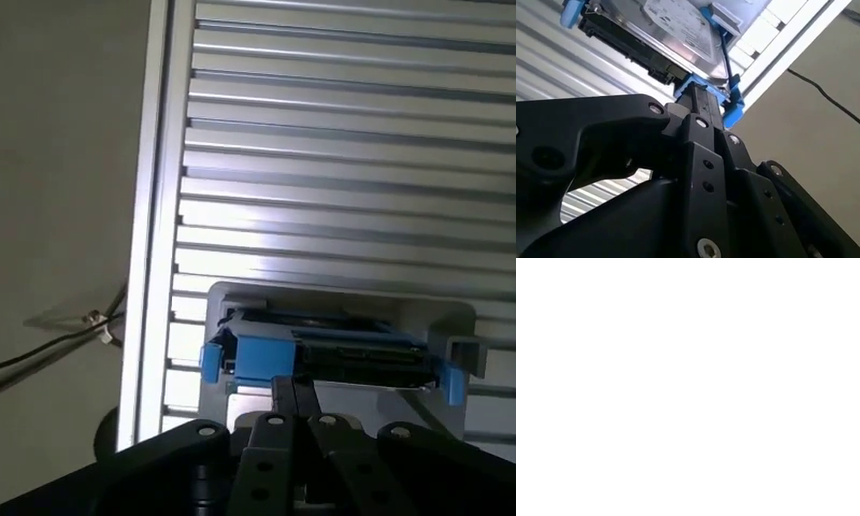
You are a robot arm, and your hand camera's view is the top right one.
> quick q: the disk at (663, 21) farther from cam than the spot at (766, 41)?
No
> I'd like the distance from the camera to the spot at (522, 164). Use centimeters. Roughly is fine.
Roughly 7 centimeters
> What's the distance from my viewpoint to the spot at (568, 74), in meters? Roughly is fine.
Roughly 0.35 meters
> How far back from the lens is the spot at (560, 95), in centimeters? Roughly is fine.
Roughly 37 centimeters
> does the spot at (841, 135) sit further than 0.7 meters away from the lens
Yes
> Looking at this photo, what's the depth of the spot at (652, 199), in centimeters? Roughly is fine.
Roughly 8 centimeters
